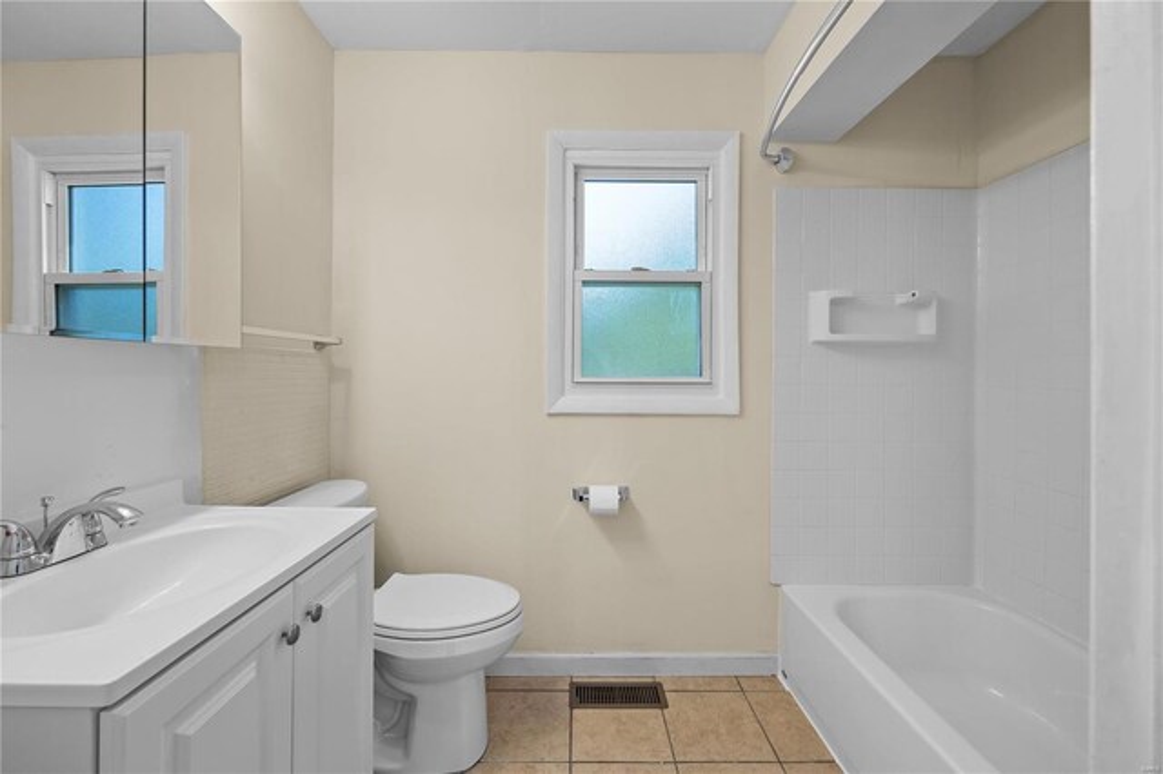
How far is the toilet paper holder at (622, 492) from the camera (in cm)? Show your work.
Opposite edges: (572, 493), (629, 493)
Physical size ≈ 21.2 cm
Apparent size = 629 - 572 = 57 px
Focal length ≈ 590 px
Depth = focal length × physical size / apparent size = 590 × 21.2 / 57 = 219.4 cm
